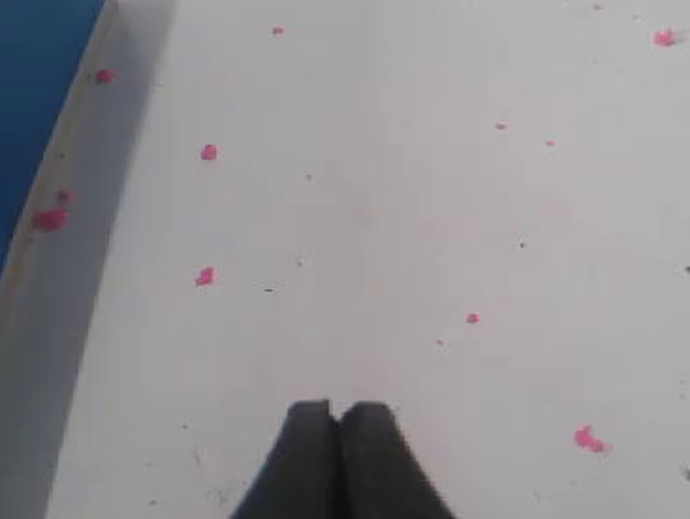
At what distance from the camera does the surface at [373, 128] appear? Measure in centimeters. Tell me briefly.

The surface at [373, 128] is at a depth of 37.4 centimeters.

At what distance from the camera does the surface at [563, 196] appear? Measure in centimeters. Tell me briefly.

The surface at [563, 196] is at a depth of 33.0 centimeters.

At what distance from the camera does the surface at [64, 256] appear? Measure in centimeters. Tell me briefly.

The surface at [64, 256] is at a depth of 34.7 centimeters.

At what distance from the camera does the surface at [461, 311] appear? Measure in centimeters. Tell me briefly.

The surface at [461, 311] is at a depth of 29.9 centimeters.

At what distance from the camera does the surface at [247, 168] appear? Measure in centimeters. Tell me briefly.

The surface at [247, 168] is at a depth of 36.8 centimeters.

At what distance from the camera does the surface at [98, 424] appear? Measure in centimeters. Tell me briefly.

The surface at [98, 424] is at a depth of 29.0 centimeters.

